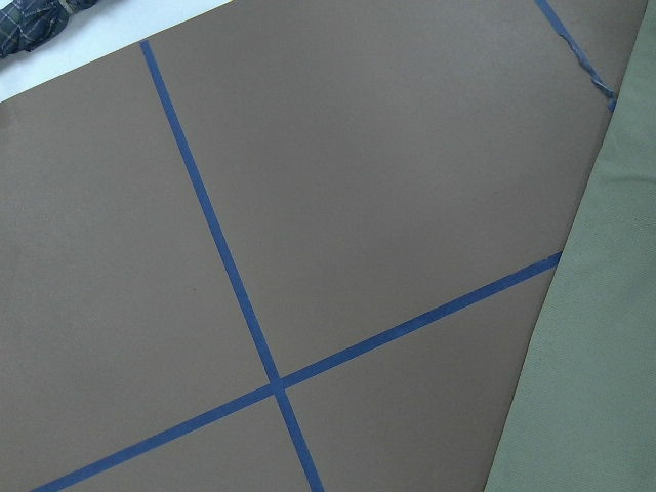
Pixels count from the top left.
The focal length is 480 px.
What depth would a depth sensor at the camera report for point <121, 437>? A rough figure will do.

~42 centimeters.

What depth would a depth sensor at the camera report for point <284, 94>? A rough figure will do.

~49 centimeters.

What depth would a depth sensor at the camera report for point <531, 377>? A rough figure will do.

~41 centimeters.

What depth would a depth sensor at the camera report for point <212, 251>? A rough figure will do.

~46 centimeters.

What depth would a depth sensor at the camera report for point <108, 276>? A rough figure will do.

~46 centimeters.

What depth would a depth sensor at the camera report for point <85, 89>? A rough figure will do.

~51 centimeters.

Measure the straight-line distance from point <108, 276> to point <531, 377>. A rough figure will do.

~40 centimeters.

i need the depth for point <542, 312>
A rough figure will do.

~42 centimeters.

